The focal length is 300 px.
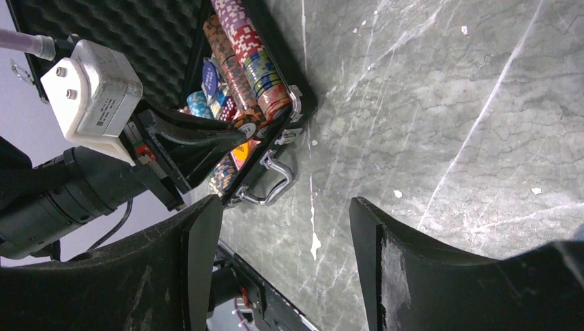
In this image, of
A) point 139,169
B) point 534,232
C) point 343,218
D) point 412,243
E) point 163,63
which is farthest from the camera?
point 163,63

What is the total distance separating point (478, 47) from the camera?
18.4cm

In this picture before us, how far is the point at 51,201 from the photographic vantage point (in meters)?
0.21

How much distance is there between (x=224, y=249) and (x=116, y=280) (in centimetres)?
60.5

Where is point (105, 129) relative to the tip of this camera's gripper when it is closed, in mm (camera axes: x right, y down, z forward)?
(-110, -39, 29)

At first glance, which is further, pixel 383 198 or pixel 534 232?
pixel 383 198

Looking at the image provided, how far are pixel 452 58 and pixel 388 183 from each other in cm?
11.0

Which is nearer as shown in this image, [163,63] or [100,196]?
[100,196]

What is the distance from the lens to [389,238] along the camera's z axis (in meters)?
0.09

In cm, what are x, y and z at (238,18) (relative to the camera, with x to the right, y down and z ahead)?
(-6.5, -16.1, 32.9)

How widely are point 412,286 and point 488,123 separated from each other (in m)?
0.16

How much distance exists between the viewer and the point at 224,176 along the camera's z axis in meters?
0.45

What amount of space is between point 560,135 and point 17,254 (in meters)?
0.36

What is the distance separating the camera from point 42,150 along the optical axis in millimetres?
600

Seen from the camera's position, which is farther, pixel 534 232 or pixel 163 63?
pixel 163 63

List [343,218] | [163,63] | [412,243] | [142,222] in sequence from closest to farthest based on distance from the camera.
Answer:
[412,243], [343,218], [163,63], [142,222]

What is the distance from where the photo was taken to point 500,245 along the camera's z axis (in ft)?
0.65

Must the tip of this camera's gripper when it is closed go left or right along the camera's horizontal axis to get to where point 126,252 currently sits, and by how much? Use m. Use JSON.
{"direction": "left", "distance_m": 0.038}

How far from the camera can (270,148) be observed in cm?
34.5

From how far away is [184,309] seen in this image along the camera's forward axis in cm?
9.8

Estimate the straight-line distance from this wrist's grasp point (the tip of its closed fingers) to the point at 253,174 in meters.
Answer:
0.26

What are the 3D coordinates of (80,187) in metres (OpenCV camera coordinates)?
(-0.160, 0.017, 0.219)

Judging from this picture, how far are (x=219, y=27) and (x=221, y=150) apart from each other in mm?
172

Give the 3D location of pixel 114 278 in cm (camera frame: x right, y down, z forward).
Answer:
(-3.8, 2.4, 6.2)

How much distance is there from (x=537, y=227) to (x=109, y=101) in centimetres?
26.2

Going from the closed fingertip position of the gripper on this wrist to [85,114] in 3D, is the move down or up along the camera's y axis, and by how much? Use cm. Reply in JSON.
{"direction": "up", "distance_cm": 4.6}

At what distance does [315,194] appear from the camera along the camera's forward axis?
1.139 feet
